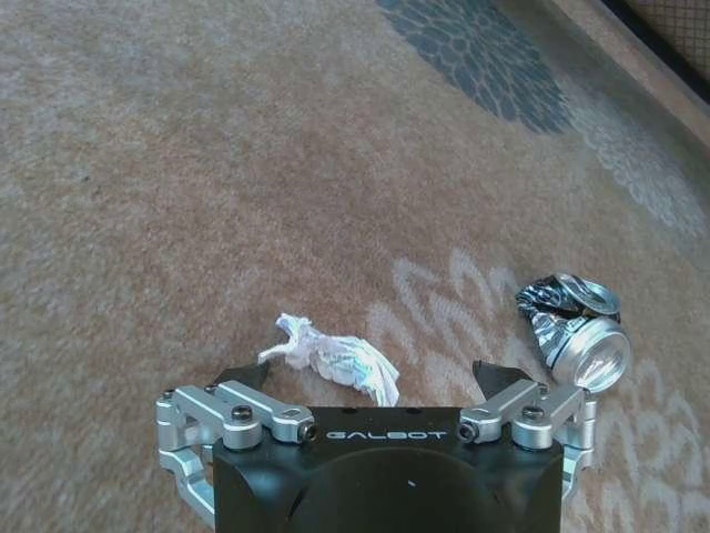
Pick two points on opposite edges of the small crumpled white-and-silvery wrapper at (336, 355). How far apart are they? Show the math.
Real size ≈ 2.3 cm
Edge pixels: (327, 380), (343, 337)
Size in pixels = √((343 − 327)² + (380 − 337)²) = 46 px
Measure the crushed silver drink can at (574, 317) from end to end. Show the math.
Real size ≈ 9.1 cm
Edge pixels: (554, 274), (607, 388)
Size in pixels = √((607 − 554)² + (388 − 274)²) = 126 px
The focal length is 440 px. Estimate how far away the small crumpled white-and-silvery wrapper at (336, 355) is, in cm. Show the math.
Depth = focal length × real size / size in pixels = 440 × 2.3 / 46 = 22.0 cm
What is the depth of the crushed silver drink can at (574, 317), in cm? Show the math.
Depth = focal length × real size / size in pixels = 440 × 9.1 / 126 = 31.8 cm
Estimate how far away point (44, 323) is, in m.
0.173
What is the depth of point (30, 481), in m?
0.148
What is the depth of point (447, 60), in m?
0.519
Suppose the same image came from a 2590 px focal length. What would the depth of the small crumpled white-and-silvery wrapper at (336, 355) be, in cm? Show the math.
Depth = focal length × real size / size in pixels = 2590 × 2.3 / 46 = 129.5 cm
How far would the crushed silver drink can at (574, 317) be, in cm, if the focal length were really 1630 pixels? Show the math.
Depth = focal length × real size / size in pixels = 1630 × 9.1 / 126 = 117.7 cm
